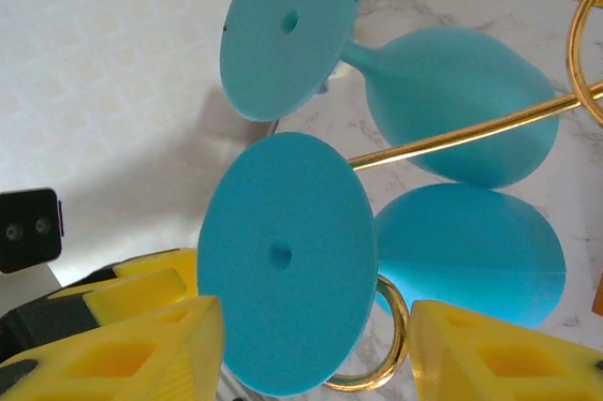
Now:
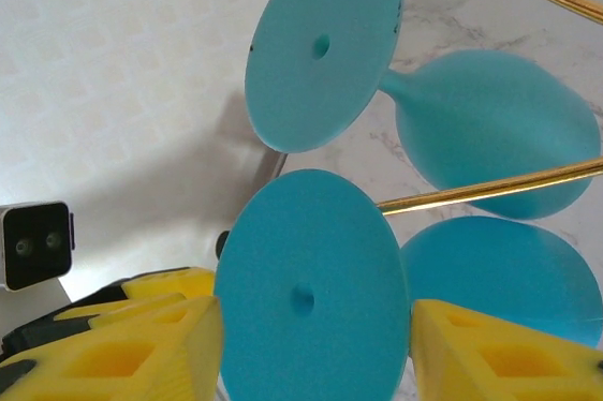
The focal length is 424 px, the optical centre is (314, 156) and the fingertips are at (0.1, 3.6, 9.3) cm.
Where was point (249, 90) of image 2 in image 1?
[224, 69]
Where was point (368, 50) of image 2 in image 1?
[331, 21]
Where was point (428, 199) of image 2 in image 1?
[394, 153]
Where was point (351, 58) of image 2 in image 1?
[316, 29]
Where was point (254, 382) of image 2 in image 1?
[239, 334]
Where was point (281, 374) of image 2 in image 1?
[263, 326]
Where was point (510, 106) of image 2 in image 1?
[470, 77]
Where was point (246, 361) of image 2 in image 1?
[230, 316]
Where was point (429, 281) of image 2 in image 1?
[401, 243]
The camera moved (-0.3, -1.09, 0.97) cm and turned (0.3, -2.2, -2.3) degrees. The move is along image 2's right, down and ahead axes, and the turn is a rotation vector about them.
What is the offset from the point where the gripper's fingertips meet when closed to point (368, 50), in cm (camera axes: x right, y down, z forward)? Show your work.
Same point in image 1: (331, 21)
Lens distortion: small
Corrected for the turn = (331, 21) rotated by (-0.3, 2.2, 2.3) degrees = (353, 24)
Parallax in y = 24 − 50 = -26 px
Pixels from centre = 24 − 156 = -132 px
Depth = (focal length × move down − pixels from centre × move ahead) ÷ parallax = (424 × (-1.09) − (-132) × 0.97) ÷ (-26) = (-462.16 − (-128.04)) ÷ (-26) = -334.12 ÷ (-26) = 12.9 cm
Right of the camera = (x − centre x) × depth ÷ focal length = (368 − 314) × 12.9 ÷ 424 = 1.6 cm
Down from the camera = (y − centre y) × depth ÷ focal length = (50 − 156) × 12.9 ÷ 424 = -3.2 cm
Offset = (right, down, depth) − fingertips = (1.6, -3.2, 12.9) − (0.1, 3.6, 9.3) = (1.5, -6.8, 3.6) cm
Between the fingers? no
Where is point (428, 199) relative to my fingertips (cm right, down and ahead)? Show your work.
Same point in image 1: (394, 153)
Lens distortion: small
Corrected for the turn = (394, 153) rotated by (-0.3, 2.2, 2.3) degrees = (411, 159)
Parallax in y = 159 − 199 = -40 px
Pixels from centre = 159 − 156 = 3 px
Depth = (focal length × move down − pixels from centre × move ahead) ÷ parallax = (424 × (-1.09) − 3 × 0.97) ÷ (-40) = (-462.16 − 2.91) ÷ (-40) = -465.07 ÷ (-40) = 11.6 cm
Right of the camera = (x − centre x) × depth ÷ focal length = (428 − 314) × 11.6 ÷ 424 = 3.1 cm
Down from the camera = (y − centre y) × depth ÷ focal length = (199 − 156) × 11.6 ÷ 424 = 1.2 cm
Offset = (right, down, depth) − fingertips = (3.1, 1.2, 11.6) − (0.1, 3.6, 9.3) = (3.0, -2.4, 2.3) cm
Between the fingers? no
